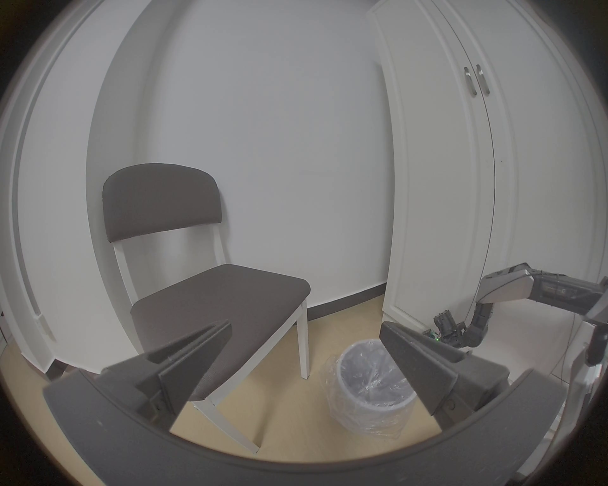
I'd like to know which is nearer the camera: point 258,251 or point 154,204. Reply in plain English. Answer: In this photo, of point 258,251 and point 154,204, the one closer to the camera is point 154,204.
I need the depth offset of point 269,154 relative to point 450,214, please. [meters] Reply in plain English. Answer: Subtracting the depth of point 450,214 from that of point 269,154 gives 0.196 meters.
I need to know: is point 166,216 nearer the camera than point 250,326 is? Return a boolean. Answer: False
Based on this photo, what's the distance between point 250,326 and point 377,189, in meters? Reply in plain English. Answer: The Euclidean distance from point 250,326 to point 377,189 measures 0.903 meters.
Compute the norm of the vector from point 269,154 to point 154,204. [meters] Reply in plain English. Answer: The Euclidean distance from point 269,154 to point 154,204 measures 0.463 meters.
